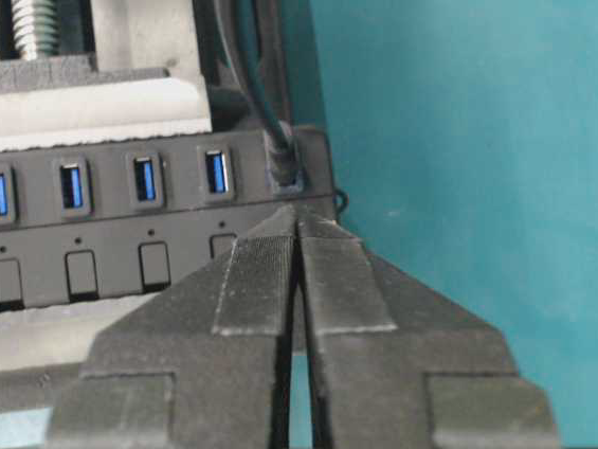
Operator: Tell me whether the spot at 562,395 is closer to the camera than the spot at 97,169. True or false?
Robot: False
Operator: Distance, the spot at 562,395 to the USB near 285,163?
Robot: Approximately 6.3 inches
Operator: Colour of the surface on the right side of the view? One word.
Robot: Teal
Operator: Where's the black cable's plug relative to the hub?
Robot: The plug is in a port at the right end of the hub.
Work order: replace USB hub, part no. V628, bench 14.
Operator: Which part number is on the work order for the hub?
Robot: The part number is V628.
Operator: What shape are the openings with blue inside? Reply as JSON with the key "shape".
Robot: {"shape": "rectangular"}
